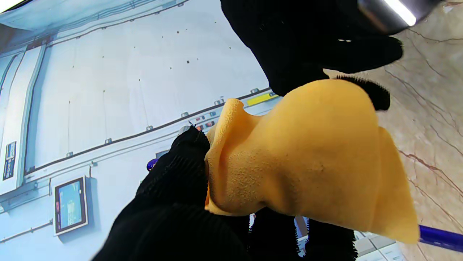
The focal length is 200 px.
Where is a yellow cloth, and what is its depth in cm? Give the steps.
Pixel: (304, 160)
Opposite edges: (308, 217), (329, 79)
Size in pixels = √((329 - 308)² + (217 - 79)²) = 140 px
True size ≈ 5.7 cm
Distance = focal length × true size / size in pixels = 200 × 5.7 / 140 = 8.1 cm
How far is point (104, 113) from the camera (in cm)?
53.8
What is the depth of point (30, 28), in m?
0.785
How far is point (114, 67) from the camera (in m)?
0.613
